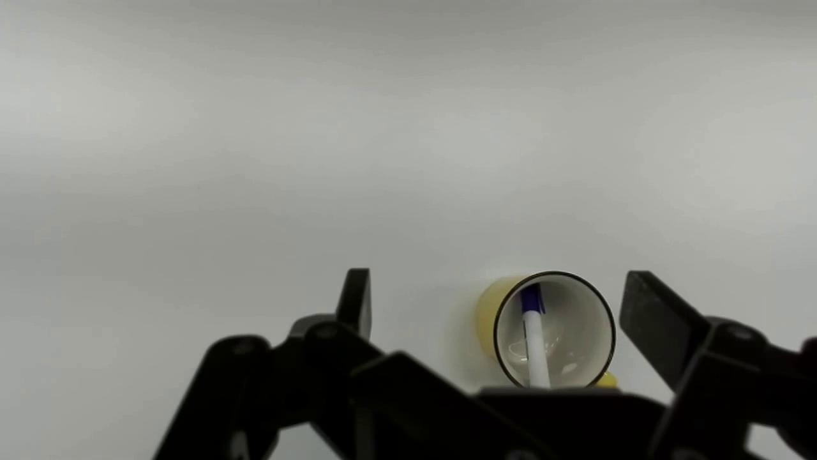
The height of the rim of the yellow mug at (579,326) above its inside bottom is 0.08 m.
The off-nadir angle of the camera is 5°.
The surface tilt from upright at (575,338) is 14°.
